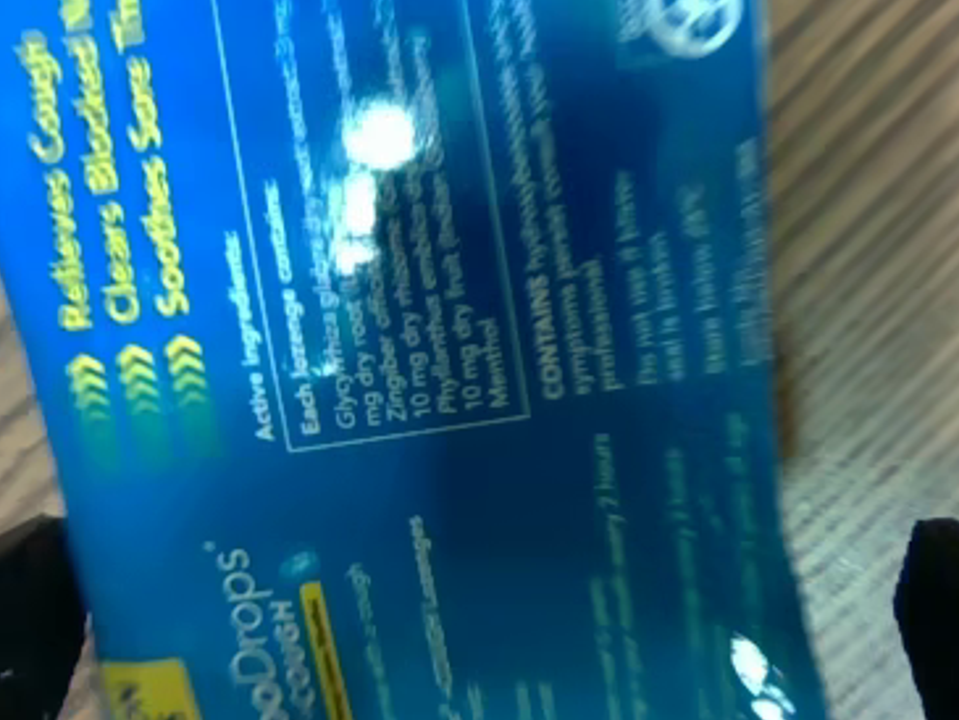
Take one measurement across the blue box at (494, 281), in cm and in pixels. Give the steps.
True span ≈ 7.3 cm
Opposite edges: (16, 321), (765, 259)
Span in pixels = √((765 − 16)² + (321 − 259)²) = 752 px
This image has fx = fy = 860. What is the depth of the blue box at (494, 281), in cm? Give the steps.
Depth = focal length × true span / span in pixels = 860 × 7.3 / 752 = 8.3 cm
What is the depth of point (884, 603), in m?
0.121
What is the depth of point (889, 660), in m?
0.122
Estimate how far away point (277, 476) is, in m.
0.084
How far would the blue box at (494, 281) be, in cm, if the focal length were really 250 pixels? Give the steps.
Depth = focal length × true span / span in pixels = 250 × 7.3 / 752 = 2.4 cm
